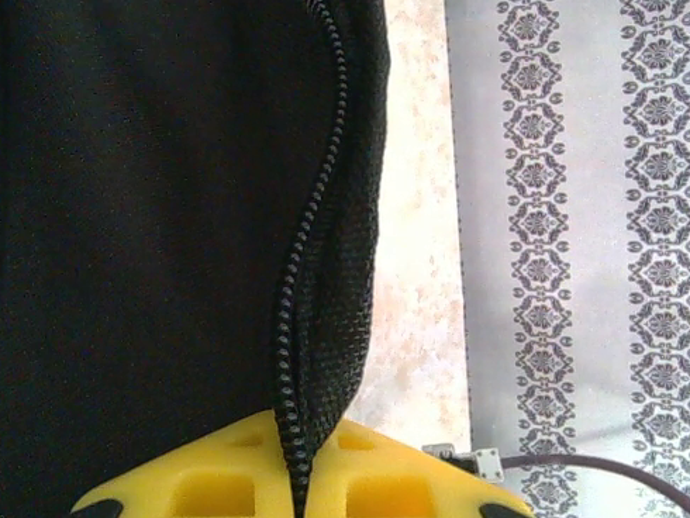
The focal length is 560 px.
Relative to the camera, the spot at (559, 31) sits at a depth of 65.8 cm.
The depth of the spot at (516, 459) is 77.1 cm.
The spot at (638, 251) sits 65.6 cm from the camera.
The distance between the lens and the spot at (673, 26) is 60.0 cm.
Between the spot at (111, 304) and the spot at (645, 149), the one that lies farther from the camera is the spot at (645, 149).
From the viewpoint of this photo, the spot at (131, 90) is 17.5 cm away.
